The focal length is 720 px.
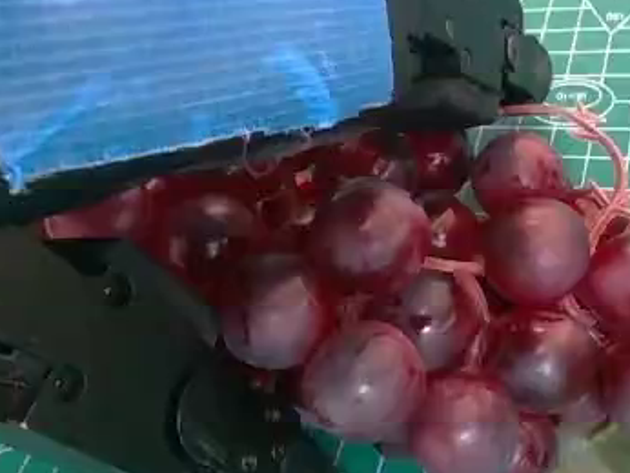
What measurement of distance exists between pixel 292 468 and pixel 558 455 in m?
0.042

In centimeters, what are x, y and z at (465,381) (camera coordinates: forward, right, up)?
(10.3, 2.2, -2.1)

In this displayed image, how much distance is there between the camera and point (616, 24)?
7.59 inches

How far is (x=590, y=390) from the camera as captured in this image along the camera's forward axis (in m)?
0.106

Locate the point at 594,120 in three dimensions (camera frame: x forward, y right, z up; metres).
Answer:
(0.169, 0.068, 0.028)

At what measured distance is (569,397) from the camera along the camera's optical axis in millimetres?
104

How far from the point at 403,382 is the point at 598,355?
0.033 metres

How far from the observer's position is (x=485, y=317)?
109mm

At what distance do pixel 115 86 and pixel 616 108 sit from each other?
148 millimetres

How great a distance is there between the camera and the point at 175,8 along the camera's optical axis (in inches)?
2.42

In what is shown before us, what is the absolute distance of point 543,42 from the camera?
0.650 feet

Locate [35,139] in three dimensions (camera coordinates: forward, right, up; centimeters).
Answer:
(5.5, -2.0, 0.7)

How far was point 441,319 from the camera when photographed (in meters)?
0.104

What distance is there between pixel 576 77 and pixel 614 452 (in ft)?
0.364

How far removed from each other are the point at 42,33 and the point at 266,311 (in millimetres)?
53

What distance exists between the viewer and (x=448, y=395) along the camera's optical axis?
0.334 feet

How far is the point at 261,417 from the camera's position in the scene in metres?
0.106
